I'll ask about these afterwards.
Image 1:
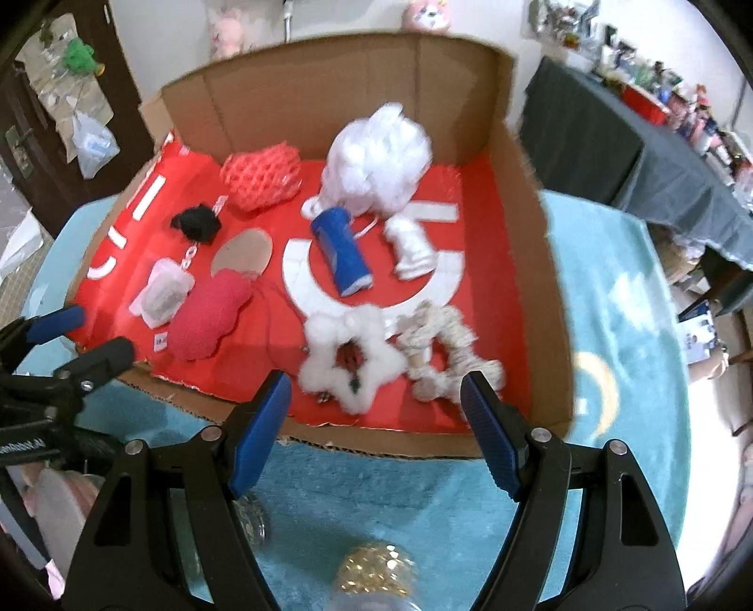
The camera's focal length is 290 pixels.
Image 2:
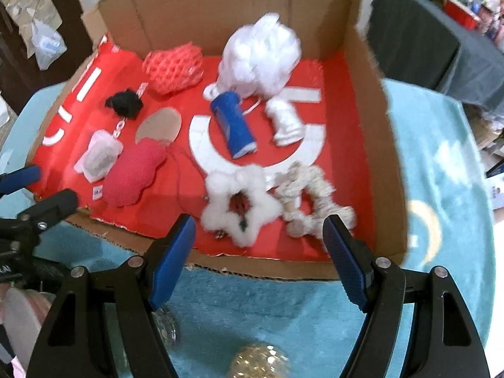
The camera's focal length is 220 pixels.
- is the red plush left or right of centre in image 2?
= left
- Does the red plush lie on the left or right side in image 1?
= left
